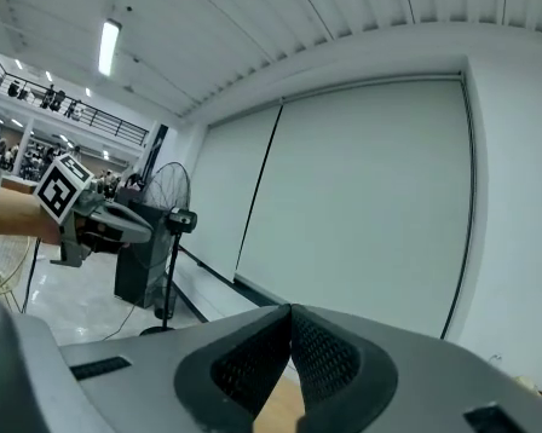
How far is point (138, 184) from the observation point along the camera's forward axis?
3728 mm

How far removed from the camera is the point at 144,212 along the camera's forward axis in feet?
5.390

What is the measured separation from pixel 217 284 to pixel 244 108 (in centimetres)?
228.4

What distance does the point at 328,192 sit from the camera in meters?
1.310

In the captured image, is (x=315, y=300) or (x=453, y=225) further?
(x=315, y=300)

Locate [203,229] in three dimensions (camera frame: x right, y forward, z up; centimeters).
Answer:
(-88.5, 236.6, -16.5)

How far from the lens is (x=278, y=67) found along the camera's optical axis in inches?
64.67

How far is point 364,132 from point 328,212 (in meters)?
0.677

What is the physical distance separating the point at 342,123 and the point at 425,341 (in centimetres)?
160.8

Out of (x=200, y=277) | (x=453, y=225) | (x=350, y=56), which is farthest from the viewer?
(x=200, y=277)

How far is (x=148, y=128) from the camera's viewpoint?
708.6cm

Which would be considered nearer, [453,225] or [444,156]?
[453,225]

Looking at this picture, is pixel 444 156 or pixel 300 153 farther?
pixel 300 153

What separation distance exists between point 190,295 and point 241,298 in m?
0.647

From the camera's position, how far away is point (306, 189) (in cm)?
144.6

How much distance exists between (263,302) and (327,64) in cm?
223.1

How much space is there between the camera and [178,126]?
3559mm

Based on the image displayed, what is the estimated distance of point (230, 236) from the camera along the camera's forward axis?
196.5 centimetres

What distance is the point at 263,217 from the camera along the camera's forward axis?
169.6cm

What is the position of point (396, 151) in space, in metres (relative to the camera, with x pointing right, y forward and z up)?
(0.834, 1.028, 0.444)

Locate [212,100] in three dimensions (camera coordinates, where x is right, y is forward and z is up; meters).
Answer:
(-0.936, 2.531, 1.771)

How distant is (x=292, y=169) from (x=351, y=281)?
1037 millimetres

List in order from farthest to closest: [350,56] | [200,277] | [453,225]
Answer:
[200,277], [350,56], [453,225]
